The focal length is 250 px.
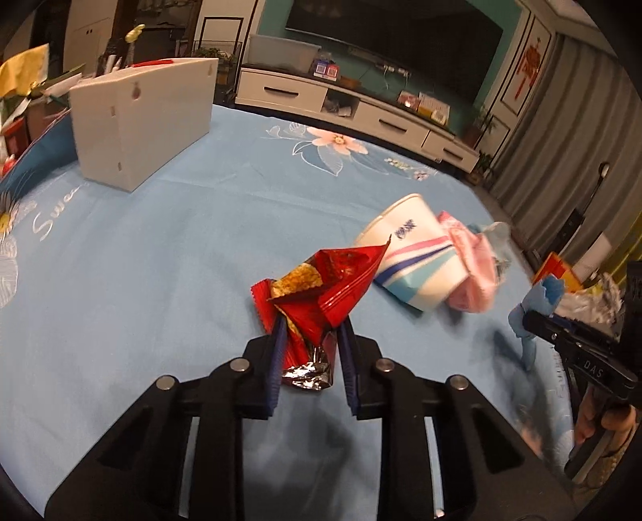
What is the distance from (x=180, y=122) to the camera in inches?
9.15

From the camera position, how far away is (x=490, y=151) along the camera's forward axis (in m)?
1.874

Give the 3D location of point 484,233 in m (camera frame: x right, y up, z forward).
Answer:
(0.228, 0.031, 0.264)

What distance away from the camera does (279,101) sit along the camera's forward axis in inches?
56.27

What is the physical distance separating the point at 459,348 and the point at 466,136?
2.351 m

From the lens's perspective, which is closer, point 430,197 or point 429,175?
point 430,197

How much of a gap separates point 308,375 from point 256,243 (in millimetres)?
117

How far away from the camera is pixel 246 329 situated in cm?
14.8

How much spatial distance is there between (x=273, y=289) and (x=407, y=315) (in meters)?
0.125

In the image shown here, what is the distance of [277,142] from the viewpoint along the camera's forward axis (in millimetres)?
338

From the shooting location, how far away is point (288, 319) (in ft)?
0.369

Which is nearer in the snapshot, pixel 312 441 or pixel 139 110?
pixel 312 441

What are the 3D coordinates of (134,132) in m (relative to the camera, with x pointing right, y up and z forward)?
(-0.165, 0.117, 0.164)

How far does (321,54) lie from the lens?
128.8 centimetres

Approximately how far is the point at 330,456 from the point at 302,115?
1783 mm

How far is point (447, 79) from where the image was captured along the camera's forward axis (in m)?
1.399

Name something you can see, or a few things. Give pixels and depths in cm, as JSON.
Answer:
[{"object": "crumpled red snack wrapper", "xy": [321, 289], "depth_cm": 11.0}, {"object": "white box", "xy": [140, 120], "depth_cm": 16.4}, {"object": "paper cup", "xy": [413, 257], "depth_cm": 18.3}, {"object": "blue flowered sheet", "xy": [160, 249], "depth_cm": 16.7}]

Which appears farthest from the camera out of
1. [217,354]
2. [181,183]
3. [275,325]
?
[181,183]
